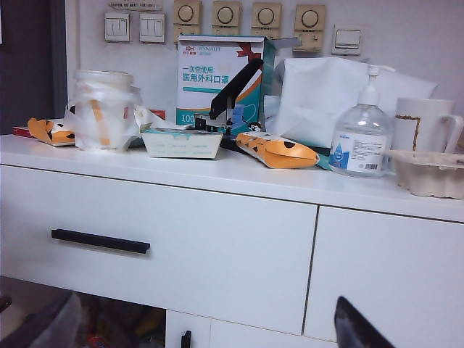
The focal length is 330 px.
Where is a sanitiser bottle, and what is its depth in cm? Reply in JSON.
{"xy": [361, 141], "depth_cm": 47.4}
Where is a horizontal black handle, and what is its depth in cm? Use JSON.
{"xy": [63, 235], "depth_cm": 48.1}
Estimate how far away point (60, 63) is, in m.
1.17
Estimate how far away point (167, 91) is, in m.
1.14
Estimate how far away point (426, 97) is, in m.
0.59
